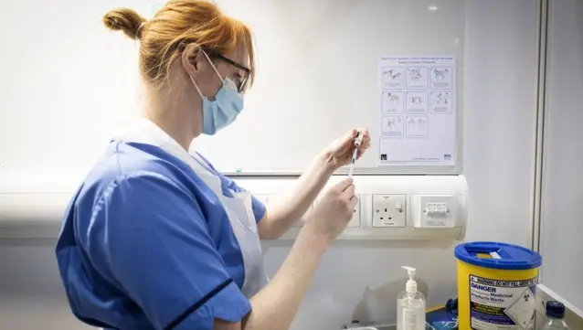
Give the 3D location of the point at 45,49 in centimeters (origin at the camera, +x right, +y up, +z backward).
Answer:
(-76, 36, -128)

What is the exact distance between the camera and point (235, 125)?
126cm

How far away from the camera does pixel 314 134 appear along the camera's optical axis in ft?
4.11

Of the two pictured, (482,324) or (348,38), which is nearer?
(482,324)

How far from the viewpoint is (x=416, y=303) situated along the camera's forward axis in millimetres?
1100

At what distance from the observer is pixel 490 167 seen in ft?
4.06

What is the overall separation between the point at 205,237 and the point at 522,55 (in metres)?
1.07

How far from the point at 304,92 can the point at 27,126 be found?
87 cm

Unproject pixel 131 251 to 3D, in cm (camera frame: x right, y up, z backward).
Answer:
(-24, -13, -62)

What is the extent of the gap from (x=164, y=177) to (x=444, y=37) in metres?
0.94

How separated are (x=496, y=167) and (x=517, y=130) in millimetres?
126

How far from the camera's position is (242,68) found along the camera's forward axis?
88 cm

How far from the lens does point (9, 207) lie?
47.9 inches

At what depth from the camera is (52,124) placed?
1290 mm

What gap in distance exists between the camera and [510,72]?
1219 mm

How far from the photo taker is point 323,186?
1.14m

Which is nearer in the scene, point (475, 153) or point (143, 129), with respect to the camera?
point (143, 129)

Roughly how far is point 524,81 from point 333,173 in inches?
24.5

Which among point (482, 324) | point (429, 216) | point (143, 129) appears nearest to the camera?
point (143, 129)

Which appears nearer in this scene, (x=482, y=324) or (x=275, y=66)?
(x=482, y=324)

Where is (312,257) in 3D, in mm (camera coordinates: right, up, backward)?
(40, -179, -803)

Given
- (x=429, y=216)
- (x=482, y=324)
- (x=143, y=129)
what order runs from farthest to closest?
(x=429, y=216), (x=482, y=324), (x=143, y=129)

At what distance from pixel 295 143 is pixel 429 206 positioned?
428 millimetres
